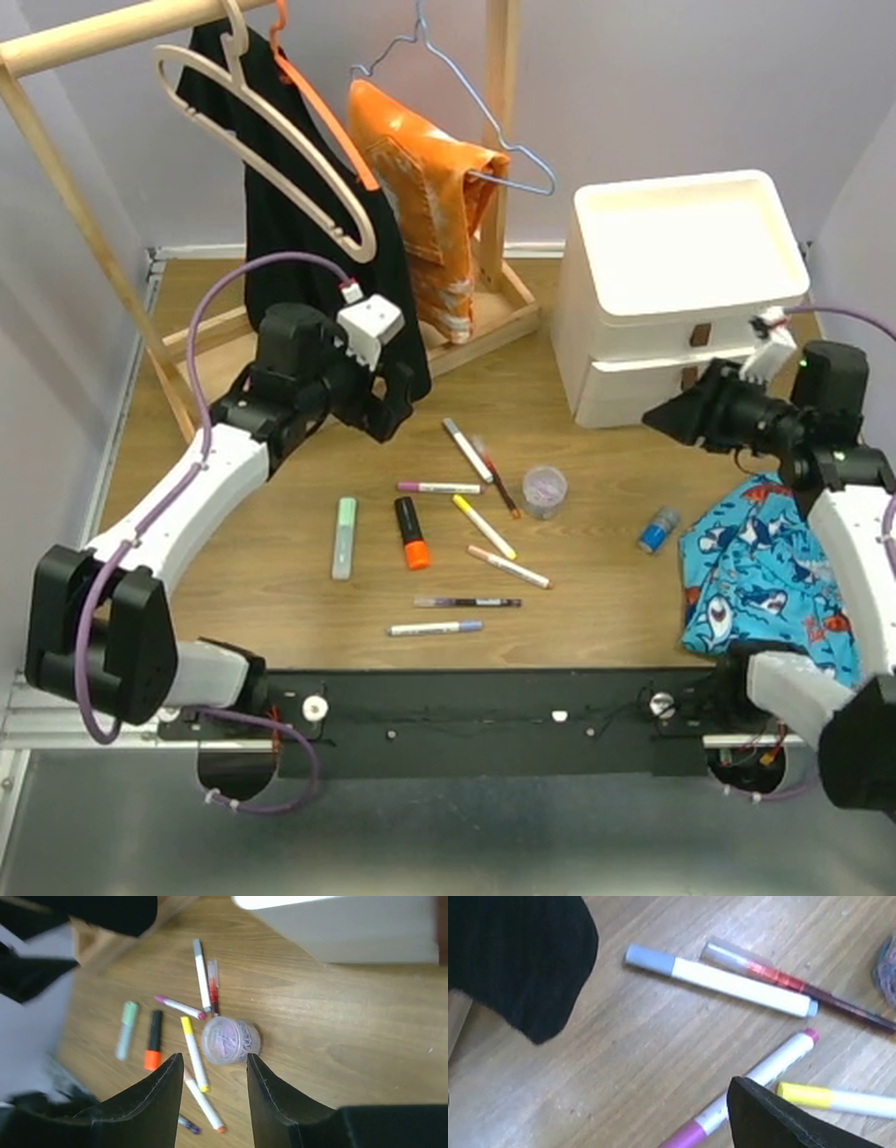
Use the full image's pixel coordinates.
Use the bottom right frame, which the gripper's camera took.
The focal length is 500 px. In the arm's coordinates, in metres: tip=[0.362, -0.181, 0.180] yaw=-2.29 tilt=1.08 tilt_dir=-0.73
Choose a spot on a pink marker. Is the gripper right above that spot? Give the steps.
Pink marker: pixel (714, 1115)
Where the gripper would land: (590, 1110)
Error right in the picture: about 0.072 m
Error up in the picture: about -0.003 m
Picture right, in the arm's axes = (cos(yaw), sin(yaw)) = (cos(-2.29), sin(-2.29)) = (-0.659, -0.752)
Picture up, in the arm's axes = (-sin(yaw), cos(yaw)) = (0.752, -0.659)
Move = error right * picture right + error up * picture up = 0.072 * (-0.659, -0.752) + (-0.003) * (0.752, -0.659) = (-0.050, -0.052) m
Target = tip + move = (0.362, -0.181) + (-0.050, -0.052) = (0.312, -0.233) m
Distance to move = sqrt((-0.050)^2 + (-0.052)^2) = 0.072 m
Lined up (within 0.02 m)? 0.072 >= 0.02, so no
